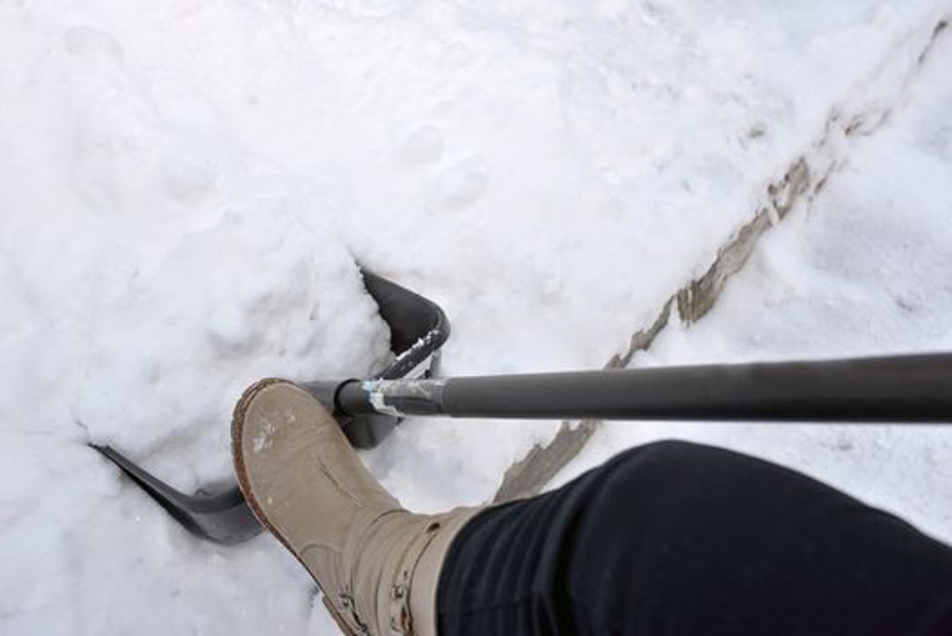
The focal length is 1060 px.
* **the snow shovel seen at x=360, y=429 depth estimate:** 113.3 centimetres
